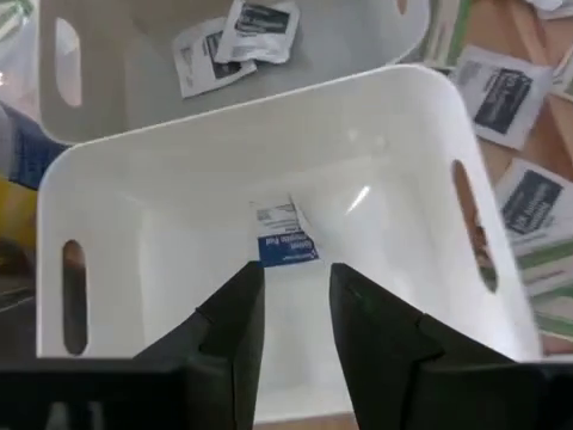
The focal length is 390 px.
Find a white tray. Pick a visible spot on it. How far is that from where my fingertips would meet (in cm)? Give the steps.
Where the fingertips would meet: pixel (304, 286), depth ≈ 11.0 cm
White tray: pixel (123, 239), depth ≈ 23.7 cm
Forward = object depth − fingertip depth = 23.7 − 11.0 = 12.7 cm
Right of the fingertips ≈ -9.9 cm
Down from the fingertips ≈ -0.6 cm
Straight-line distance = √(forward² + right² + down²) = √(12.7² + (-9.9)² + (-0.6)²) = 16.1 cm
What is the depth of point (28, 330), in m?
0.25
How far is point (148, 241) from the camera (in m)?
0.25
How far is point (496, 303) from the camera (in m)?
0.15
